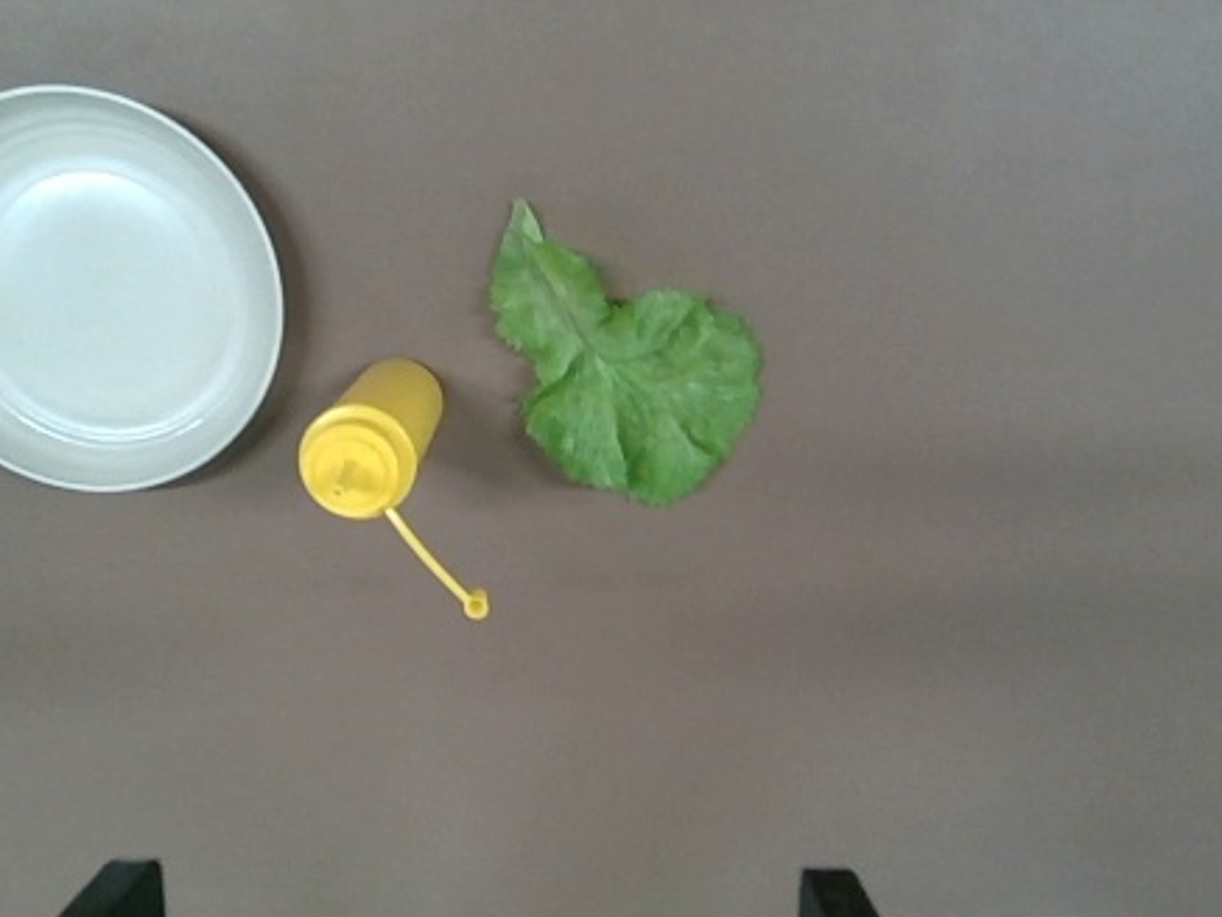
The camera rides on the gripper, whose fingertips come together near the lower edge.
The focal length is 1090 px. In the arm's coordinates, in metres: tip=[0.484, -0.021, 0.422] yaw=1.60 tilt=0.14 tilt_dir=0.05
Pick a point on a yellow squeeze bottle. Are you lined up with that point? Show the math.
Yellow squeeze bottle: pixel (367, 440)
Where the gripper would land: (529, 413)
Offset right in the picture ≈ -0.062 m
Offset up in the picture ≈ 0.015 m (measured parallel to the ground, though from here the point appears below the landing spot)
Picture right, in the arm's axes = (cos(yaw), sin(yaw)) = (cos(1.60), sin(1.60)) = (-0.029, 1.000)
Picture up, in the arm's axes = (-sin(yaw), cos(yaw)) = (-1.000, -0.029)
Move = offset right × picture right + offset up × picture up = -0.062 × (-0.029, 1.000) + 0.015 × (-1.000, -0.029) = (-0.013, -0.062) m
Target = tip + move = (0.484, -0.021) + (-0.013, -0.062) = (0.471, -0.083) m
Length of the move = √((-0.013)² + (-0.062)²) = 0.063 m
Lined up (within 0.02 m)? 0.063 ≥ 0.02, so no
